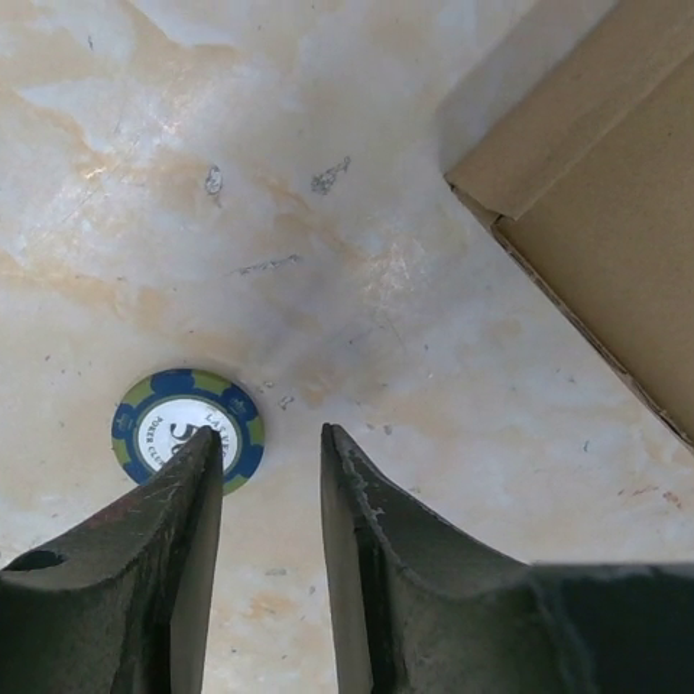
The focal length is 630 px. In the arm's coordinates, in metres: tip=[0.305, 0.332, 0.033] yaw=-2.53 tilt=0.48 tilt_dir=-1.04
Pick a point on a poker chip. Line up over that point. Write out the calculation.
Poker chip: pixel (164, 412)
Spot straight below the gripper: (270, 407)
Offset right in the image ≈ -0.027 m
Offset up in the image ≈ 0.001 m
Image right, in the arm's axes = (cos(yaw), sin(yaw)) = (cos(-2.53), sin(-2.53)) = (-0.819, -0.574)
Image up, in the arm's axes = (-sin(yaw), cos(yaw)) = (0.574, -0.819)
Move = offset right × image right + offset up × image up = -0.027 × (-0.819, -0.574) + 0.001 × (0.574, -0.819) = (0.023, 0.015) m
Goal = tip + move = (0.305, 0.332) + (0.023, 0.015) = (0.328, 0.347) m
Length of the move = √(0.023² + 0.015²) = 0.027 m
Lined up already (within 0.02 m)? 0.027 ≥ 0.02, so no
